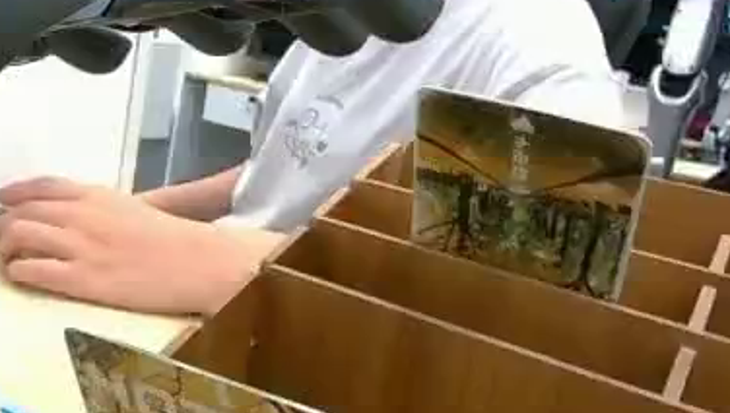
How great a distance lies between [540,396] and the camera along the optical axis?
0.605 feet

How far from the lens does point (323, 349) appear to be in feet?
0.673

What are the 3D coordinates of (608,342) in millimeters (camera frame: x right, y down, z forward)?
(54, 31, 198)

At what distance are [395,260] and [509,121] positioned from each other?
1.92 inches

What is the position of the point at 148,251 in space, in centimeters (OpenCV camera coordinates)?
(-11.8, 2.4, 44.0)

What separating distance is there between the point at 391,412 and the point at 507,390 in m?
0.029

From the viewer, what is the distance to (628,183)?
187 mm

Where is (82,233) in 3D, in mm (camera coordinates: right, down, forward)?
(-152, 15, 432)

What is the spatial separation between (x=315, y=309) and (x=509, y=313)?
0.046 m

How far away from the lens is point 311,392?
0.208 meters

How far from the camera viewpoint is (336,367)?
0.204 meters

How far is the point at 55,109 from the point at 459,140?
0.387 meters

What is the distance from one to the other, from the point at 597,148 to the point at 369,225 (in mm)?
76

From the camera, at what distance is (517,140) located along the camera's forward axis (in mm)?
194

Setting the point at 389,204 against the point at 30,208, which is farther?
the point at 30,208

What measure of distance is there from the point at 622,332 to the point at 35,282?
1.041 ft

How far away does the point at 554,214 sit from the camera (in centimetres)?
19.9

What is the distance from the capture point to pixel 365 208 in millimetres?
241

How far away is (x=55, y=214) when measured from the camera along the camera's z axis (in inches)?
17.12
